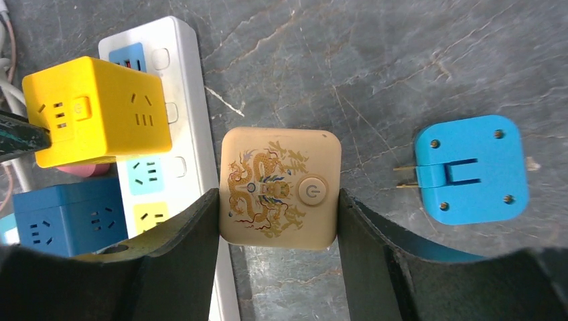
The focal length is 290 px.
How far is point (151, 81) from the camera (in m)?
0.21
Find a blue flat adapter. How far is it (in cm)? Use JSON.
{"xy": [469, 171], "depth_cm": 17.6}
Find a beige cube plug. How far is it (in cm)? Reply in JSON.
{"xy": [278, 188], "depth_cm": 13.2}
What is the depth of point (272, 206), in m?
0.13
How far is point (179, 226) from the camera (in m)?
0.09
